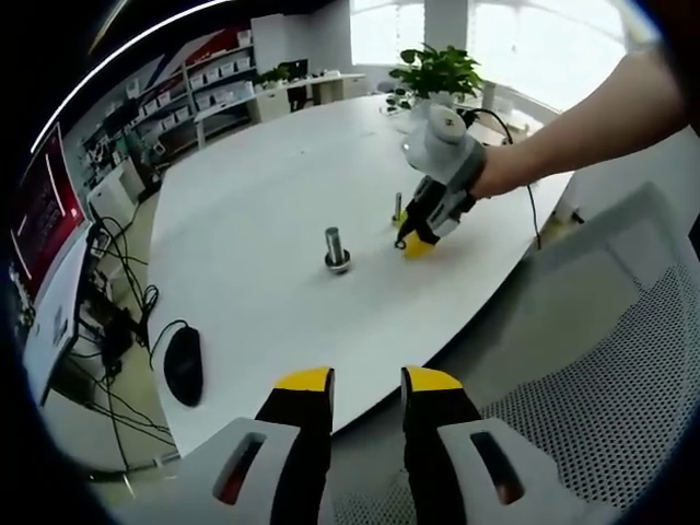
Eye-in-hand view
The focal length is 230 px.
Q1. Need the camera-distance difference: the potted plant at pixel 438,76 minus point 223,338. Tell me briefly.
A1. The potted plant at pixel 438,76 is farther by 40.3 cm.

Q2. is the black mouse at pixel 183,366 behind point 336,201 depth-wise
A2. no

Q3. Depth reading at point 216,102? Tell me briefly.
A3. 307.8 cm, roughly.

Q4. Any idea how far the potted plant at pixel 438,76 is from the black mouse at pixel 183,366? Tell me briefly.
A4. Roughly 113.4 cm.

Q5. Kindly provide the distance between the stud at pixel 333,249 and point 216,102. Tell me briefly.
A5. I get 522.9 cm.

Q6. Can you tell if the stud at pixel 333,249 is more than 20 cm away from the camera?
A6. yes

